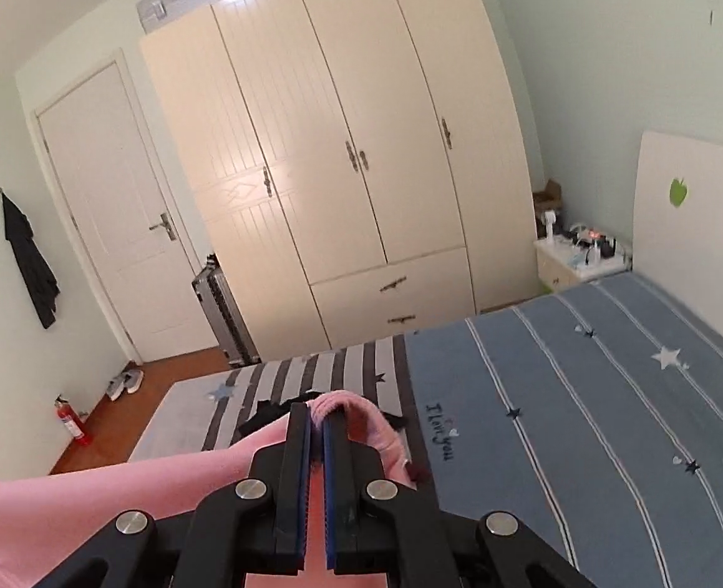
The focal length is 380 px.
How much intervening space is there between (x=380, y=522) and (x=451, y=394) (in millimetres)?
996

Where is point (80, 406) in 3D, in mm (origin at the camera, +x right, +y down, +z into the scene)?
(-1952, 776, 2116)

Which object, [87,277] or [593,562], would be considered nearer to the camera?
[593,562]

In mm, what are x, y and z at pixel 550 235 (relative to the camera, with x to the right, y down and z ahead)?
(913, -288, 1697)

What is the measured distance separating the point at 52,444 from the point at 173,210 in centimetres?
172.9

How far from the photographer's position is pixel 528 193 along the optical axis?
1.844 m

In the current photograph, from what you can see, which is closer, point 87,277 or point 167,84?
point 167,84

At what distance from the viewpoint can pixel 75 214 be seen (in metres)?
2.088

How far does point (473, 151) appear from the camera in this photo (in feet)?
5.718

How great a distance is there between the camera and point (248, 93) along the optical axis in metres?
1.533

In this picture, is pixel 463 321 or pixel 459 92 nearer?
pixel 463 321

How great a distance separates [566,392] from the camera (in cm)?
88.5

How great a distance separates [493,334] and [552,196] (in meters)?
1.182

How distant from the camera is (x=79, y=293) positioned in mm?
2290

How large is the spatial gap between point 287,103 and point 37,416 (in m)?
2.324

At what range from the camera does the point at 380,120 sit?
1650mm

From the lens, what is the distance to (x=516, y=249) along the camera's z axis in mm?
1941

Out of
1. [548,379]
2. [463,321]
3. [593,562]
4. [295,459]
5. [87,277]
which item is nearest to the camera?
[295,459]

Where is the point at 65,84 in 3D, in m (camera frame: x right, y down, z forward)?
(-1.906, -1.458, 1.742)

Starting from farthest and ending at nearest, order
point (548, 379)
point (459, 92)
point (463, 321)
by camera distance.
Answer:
point (459, 92) → point (463, 321) → point (548, 379)

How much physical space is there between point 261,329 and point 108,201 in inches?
54.78

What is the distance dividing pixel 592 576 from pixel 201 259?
2462 millimetres

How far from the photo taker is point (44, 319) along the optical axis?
76.96 inches
